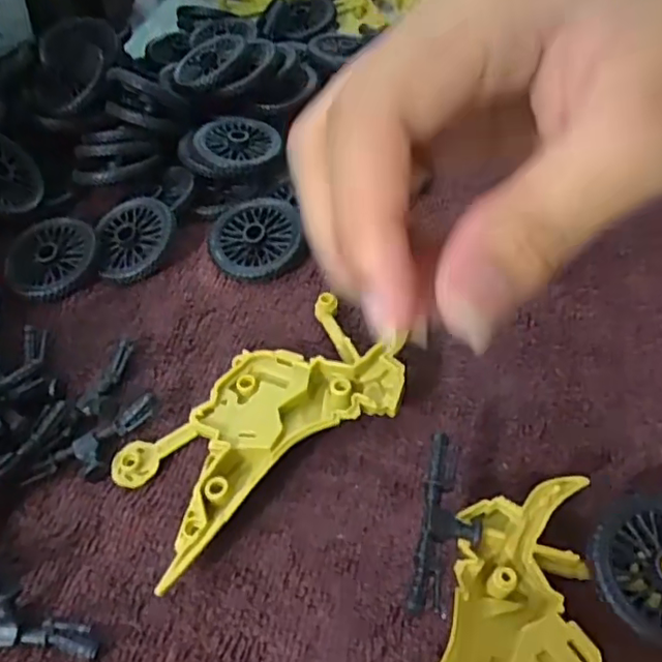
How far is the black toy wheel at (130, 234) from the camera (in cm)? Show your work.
Opposite edges: (135, 198), (135, 281)
Actual size: about 3.3 cm
Size in pixels = 281 - 198 = 83 px
Focal length: about 630 px
Distance from the camera = focal length * actual size / size in pixels = 630 * 3.3 / 83 = 25.0 cm
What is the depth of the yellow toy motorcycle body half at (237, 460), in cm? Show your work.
Opposite edges: (161, 576), (404, 387)
Actual size: about 9.4 cm
Size in pixels = sqrt((404 - 161)^2 + (576 - 387)^2) = 308 px
Distance from the camera = focal length * actual size / size in pixels = 630 * 9.4 / 308 = 19.2 cm
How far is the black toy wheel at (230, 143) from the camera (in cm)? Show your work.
Opposite edges: (179, 147), (282, 147)
Actual size: about 4.6 cm
Size in pixels = 282 - 179 = 103 px
Distance from the camera = focal length * actual size / size in pixels = 630 * 4.6 / 103 = 28.1 cm
